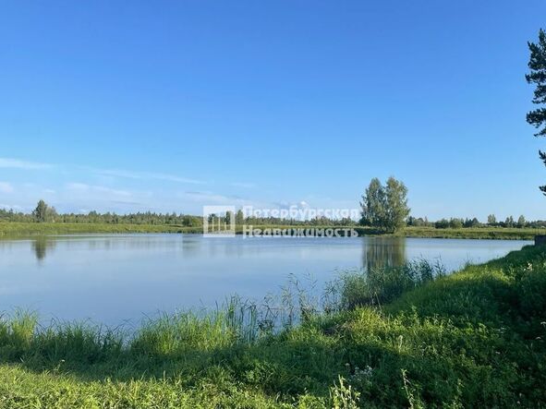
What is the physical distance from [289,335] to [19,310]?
22.7 ft

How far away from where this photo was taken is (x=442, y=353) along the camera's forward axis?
4475mm

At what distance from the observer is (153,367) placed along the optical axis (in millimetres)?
4664

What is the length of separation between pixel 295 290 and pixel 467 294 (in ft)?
21.7

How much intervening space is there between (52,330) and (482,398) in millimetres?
6025

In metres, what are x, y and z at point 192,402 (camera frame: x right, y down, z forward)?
(-0.67, 1.66, 3.40)

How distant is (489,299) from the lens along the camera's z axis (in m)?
6.54

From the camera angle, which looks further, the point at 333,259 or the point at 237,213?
the point at 237,213

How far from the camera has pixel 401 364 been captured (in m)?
4.19

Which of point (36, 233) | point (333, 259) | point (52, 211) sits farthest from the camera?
point (52, 211)

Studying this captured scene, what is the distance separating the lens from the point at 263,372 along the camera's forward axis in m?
4.03

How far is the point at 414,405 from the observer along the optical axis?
3.44 meters

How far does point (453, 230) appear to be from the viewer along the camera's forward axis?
62206mm

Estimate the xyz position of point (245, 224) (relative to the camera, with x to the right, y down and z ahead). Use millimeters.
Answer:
(-5318, 3932, 77870)

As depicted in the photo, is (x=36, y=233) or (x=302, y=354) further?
(x=36, y=233)

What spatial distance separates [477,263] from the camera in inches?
612

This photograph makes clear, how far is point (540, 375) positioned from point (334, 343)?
217cm

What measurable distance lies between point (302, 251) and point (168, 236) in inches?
1233

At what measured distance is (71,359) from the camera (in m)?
5.23

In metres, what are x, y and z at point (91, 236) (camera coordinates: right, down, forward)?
(-23.30, 4.17, 52.41)

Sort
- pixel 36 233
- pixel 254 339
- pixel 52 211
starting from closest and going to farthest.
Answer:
pixel 254 339
pixel 36 233
pixel 52 211

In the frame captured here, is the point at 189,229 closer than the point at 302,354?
No

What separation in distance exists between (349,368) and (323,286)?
9.49 metres
